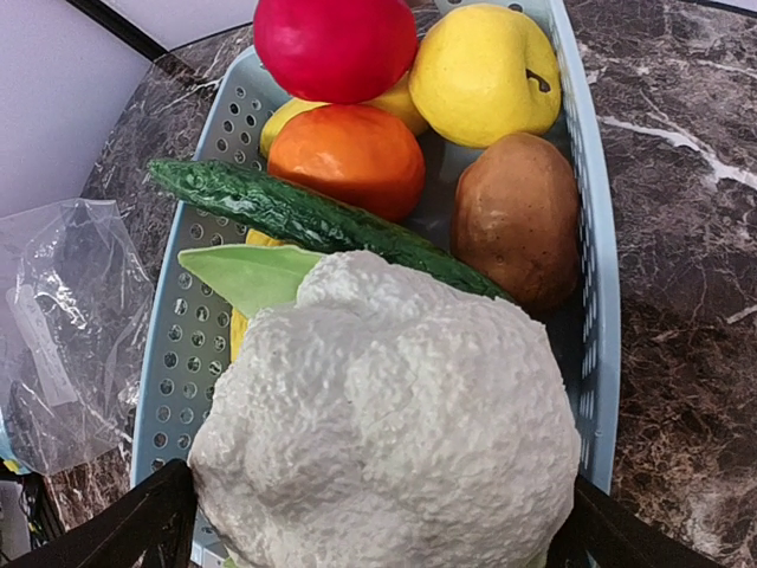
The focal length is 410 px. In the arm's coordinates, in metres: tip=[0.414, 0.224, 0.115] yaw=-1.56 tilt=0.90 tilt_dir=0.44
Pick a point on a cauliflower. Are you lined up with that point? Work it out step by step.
Cauliflower: at (390, 427)
Going straight down, the gripper lands at: (368, 490)
Offset right in the image ≈ 0.017 m
Offset up in the image ≈ 0.017 m
Image right, in the arm's axes = (cos(yaw), sin(yaw)) = (cos(-1.56), sin(-1.56)) = (0.011, -1.000)
Image up, in the arm's axes = (-sin(yaw), cos(yaw)) = (1.000, 0.011)
Move = offset right × image right + offset up × image up = 0.017 × (0.011, -1.000) + 0.017 × (1.000, 0.011) = (0.017, -0.017) m
Target = tip + move = (0.414, 0.224) + (0.017, -0.017) = (0.431, 0.207) m
Length of the move = √(0.017² + (-0.017)²) = 0.024 m
Lined up (within 0.02 m)? 0.024 ≥ 0.02, so no
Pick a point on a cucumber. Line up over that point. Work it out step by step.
Cucumber: at (309, 218)
Going straight down, the gripper lands at: (368, 490)
Offset right in the image ≈ -0.036 m
Offset up in the image ≈ 0.095 m
Image right, in the arm's axes = (cos(yaw), sin(yaw)) = (cos(-1.56), sin(-1.56)) = (0.011, -1.000)
Image up, in the arm's axes = (-sin(yaw), cos(yaw)) = (1.000, 0.011)
Move = offset right × image right + offset up × image up = -0.036 × (0.011, -1.000) + 0.095 × (1.000, 0.011) = (0.095, 0.037) m
Target = tip + move = (0.414, 0.224) + (0.095, 0.037) = (0.509, 0.261) m
Length of the move = √(0.095² + 0.037²) = 0.102 m
Lined up before the move (within 0.02 m)? 0.102 ≥ 0.02, so no
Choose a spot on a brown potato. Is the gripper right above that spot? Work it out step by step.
Brown potato: at (515, 218)
Going straight down, the gripper lands at: (368, 490)
Offset right in the image ≈ 0.039 m
Offset up in the image ≈ 0.087 m
Image right, in the arm's axes = (cos(yaw), sin(yaw)) = (cos(-1.56), sin(-1.56)) = (0.011, -1.000)
Image up, in the arm's axes = (-sin(yaw), cos(yaw)) = (1.000, 0.011)
Move = offset right × image right + offset up × image up = 0.039 × (0.011, -1.000) + 0.087 × (1.000, 0.011) = (0.087, -0.038) m
Target = tip + move = (0.414, 0.224) + (0.087, -0.038) = (0.501, 0.186) m
Length of the move = √(0.087² + (-0.038)²) = 0.095 m
Lined up (within 0.02 m)? 0.095 ≥ 0.02, so no
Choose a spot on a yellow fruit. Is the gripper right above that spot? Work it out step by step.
Yellow fruit: at (485, 71)
Going straight down, the gripper lands at: (368, 490)
Offset right in the image ≈ 0.042 m
Offset up in the image ≈ 0.156 m
Image right, in the arm's axes = (cos(yaw), sin(yaw)) = (cos(-1.56), sin(-1.56)) = (0.011, -1.000)
Image up, in the arm's axes = (-sin(yaw), cos(yaw)) = (1.000, 0.011)
Move = offset right × image right + offset up × image up = 0.042 × (0.011, -1.000) + 0.156 × (1.000, 0.011) = (0.156, -0.040) m
Target = tip + move = (0.414, 0.224) + (0.156, -0.040) = (0.570, 0.184) m
Length of the move = √(0.156² + (-0.040)²) = 0.161 m
Lined up (within 0.02 m)? 0.161 ≥ 0.02, so no
